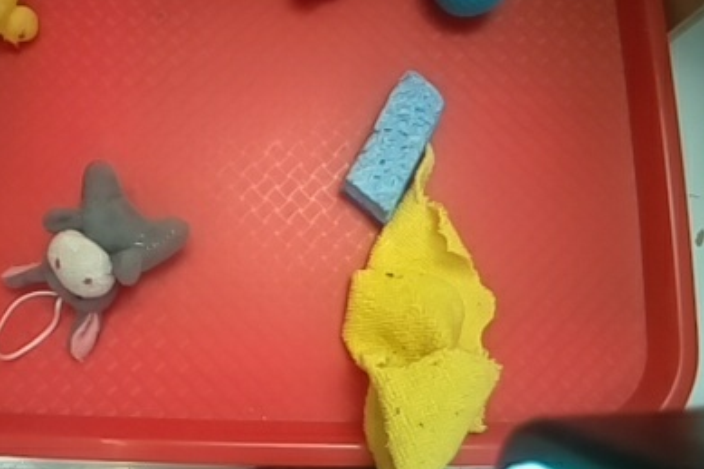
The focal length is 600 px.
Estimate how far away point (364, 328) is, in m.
0.290
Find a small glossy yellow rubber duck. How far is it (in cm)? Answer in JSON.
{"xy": [2, 9], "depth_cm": 29.4}
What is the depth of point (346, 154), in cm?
30.9
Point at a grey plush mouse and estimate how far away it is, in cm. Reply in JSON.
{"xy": [95, 250], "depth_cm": 27.7}
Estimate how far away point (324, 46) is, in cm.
31.6
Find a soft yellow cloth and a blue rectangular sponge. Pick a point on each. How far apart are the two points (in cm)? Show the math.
Soft yellow cloth: at (420, 339), depth ≈ 27.8 cm
Blue rectangular sponge: at (395, 145), depth ≈ 28.9 cm
Gap across the image ≈ 9.3 cm
Depth gap = 28.9 − 27.8 = 1.1 cm
Distance = √(gap across the image² + depth gap²) = √(9.3² + 1.1²) = 9.4 cm
